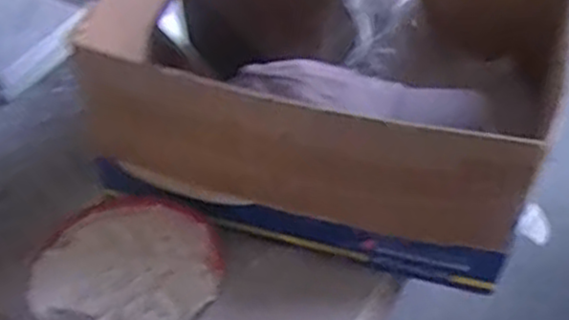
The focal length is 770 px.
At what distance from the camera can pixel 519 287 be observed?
1.71m

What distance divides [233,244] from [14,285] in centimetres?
20.7

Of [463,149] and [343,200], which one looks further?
[343,200]

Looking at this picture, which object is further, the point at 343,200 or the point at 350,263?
the point at 350,263

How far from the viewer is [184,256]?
2.300 feet

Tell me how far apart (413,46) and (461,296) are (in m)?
0.97

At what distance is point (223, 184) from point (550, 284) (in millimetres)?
1220

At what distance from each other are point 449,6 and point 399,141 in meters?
0.25

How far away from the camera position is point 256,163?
686 millimetres

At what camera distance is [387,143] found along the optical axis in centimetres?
62.4

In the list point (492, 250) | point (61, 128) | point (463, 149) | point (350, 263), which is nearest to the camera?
point (463, 149)

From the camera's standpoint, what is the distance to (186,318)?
2.150 ft

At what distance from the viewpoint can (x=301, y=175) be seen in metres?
0.67

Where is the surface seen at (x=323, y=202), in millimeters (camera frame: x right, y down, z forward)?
(36, 38, 687)

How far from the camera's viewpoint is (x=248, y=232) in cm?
75.3

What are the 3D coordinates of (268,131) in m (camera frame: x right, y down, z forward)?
(-0.013, -0.024, 0.657)

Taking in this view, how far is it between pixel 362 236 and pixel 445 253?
7.7 centimetres

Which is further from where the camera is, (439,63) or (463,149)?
(439,63)

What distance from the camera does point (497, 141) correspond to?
590mm

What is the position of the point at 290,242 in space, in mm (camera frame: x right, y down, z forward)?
(6, 81, 751)

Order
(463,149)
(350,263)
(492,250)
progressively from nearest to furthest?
(463,149) → (492,250) → (350,263)

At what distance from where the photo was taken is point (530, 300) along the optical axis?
5.540 feet
